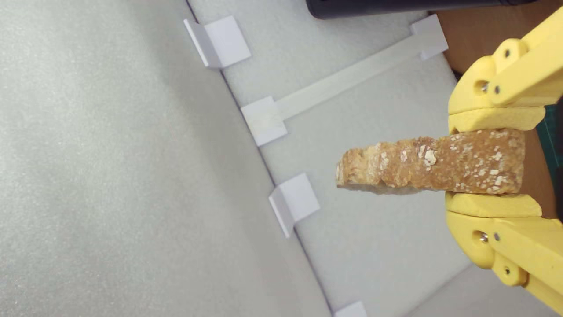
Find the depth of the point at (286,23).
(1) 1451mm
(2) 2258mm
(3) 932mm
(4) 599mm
(4)
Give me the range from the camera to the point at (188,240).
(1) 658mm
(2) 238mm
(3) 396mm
(3)
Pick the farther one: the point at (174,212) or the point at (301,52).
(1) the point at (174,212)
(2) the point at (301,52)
(2)
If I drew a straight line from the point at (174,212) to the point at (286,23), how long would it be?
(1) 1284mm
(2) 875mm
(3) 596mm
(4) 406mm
(4)
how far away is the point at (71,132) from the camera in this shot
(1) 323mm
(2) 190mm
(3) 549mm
(1)
